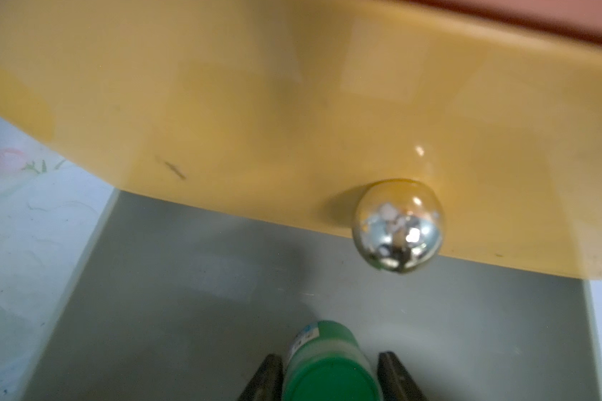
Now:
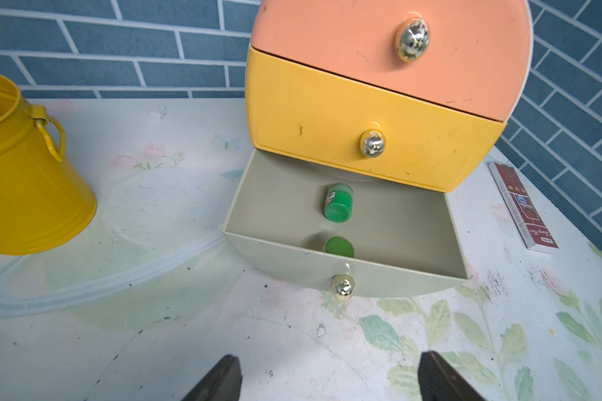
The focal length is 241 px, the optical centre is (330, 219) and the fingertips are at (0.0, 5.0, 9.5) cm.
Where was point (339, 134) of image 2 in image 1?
[293, 191]
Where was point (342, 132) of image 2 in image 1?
[302, 188]
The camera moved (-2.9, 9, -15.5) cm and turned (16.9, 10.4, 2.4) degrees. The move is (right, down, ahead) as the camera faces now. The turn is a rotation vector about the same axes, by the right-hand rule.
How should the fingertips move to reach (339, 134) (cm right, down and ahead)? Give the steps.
Same point in image 1: (293, 191)
Lens distortion: small
With the camera's turn undone = (293, 191) rotated by (-16.9, -10.4, -2.4) degrees = (246, 266)
Disparity in y = 266 − 134 = 132 px
Pixels from centre = 266 − 219 = 47 px
Depth = (focal length × move down − pixels from centre × move ahead) ÷ disparity = (241 × 9 − 47 × (-15.5)) ÷ 132 = (2169 − (-728.5)) ÷ 132 = 2897.5 ÷ 132 = 22.0 cm
Right of the camera ≈ 0.8 cm
Down from the camera ≈ -7.2 cm
Offset = (right, down, depth) − fingertips = (0.8, -7.2, 22.0) − (0.0, 5.0, 9.5) = (0.8, -12.2, 12.5) cm
Between the fingers? no
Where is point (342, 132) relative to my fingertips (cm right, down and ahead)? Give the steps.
Same point in image 1: (302, 188)
Lens distortion: small
With the camera's turn undone = (302, 188) rotated by (-16.9, -10.4, -2.4) degrees = (256, 262)
Disparity in y = 262 − 132 = 130 px
Pixels from centre = 262 − 219 = 43 px
Depth = (focal length × move down − pixels from centre × move ahead) ÷ disparity = (241 × 9 − 43 × (-15.5)) ÷ 130 = (2169 − (-666.5)) ÷ 130 = 2835.5 ÷ 130 = 21.8 cm
Right of the camera ≈ 1.1 cm
Down from the camera ≈ -7.3 cm
Offset = (right, down, depth) − fingertips = (1.1, -7.3, 21.8) − (0.0, 5.0, 9.5) = (1.1, -12.3, 12.3) cm
Between the fingers? no
